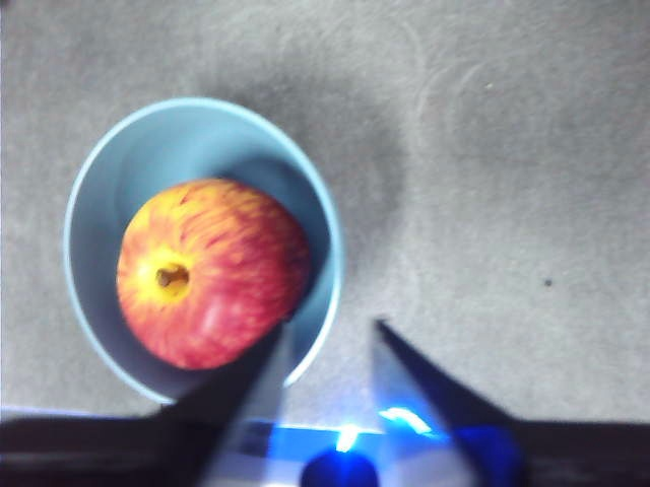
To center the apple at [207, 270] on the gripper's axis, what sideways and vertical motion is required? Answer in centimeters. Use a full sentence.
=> The alignment correction needed for the apple at [207, 270] in the gripper frame is 4.4 cm to the left and 0.5 cm up.
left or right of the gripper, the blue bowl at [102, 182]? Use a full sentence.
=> To bring the tool in line with the blue bowl at [102, 182], nudge it left.
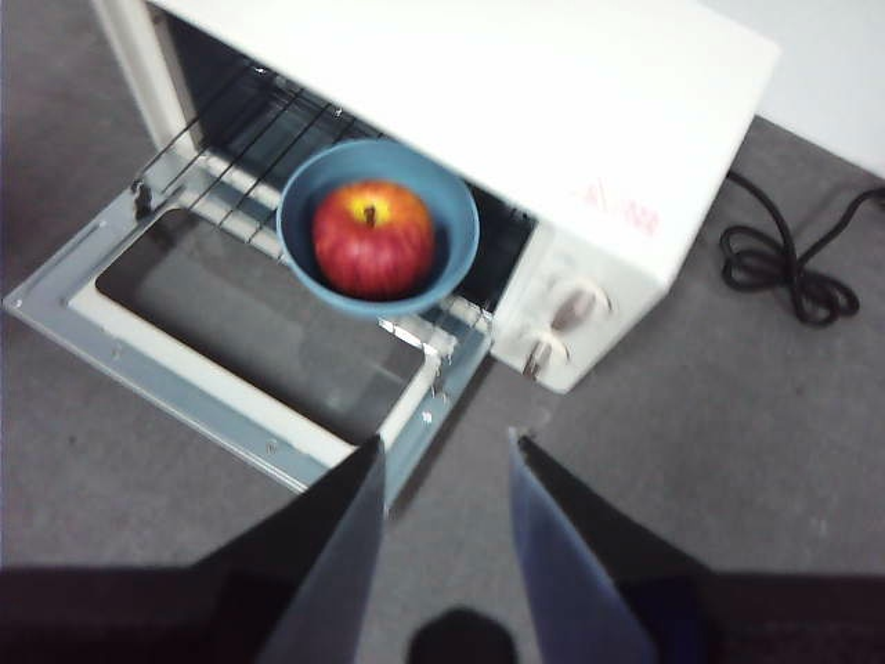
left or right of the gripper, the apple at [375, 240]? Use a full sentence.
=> To bring the tool in line with the apple at [375, 240], nudge it left.
